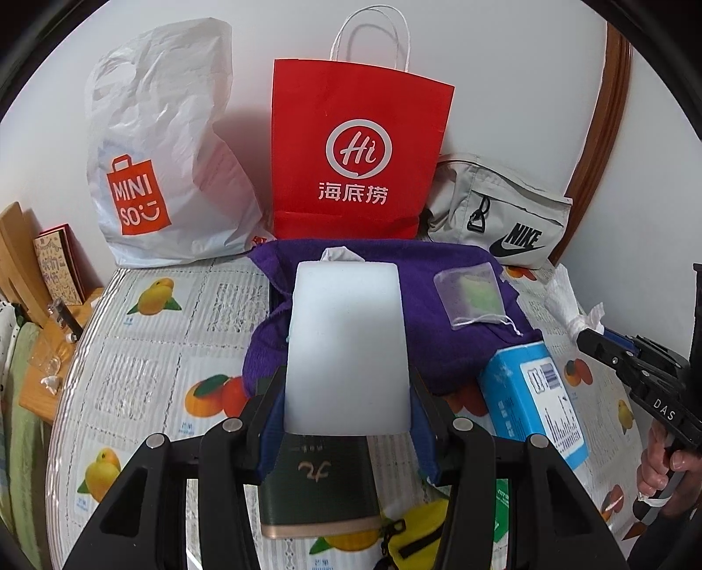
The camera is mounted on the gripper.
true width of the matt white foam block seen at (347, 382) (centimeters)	4.9
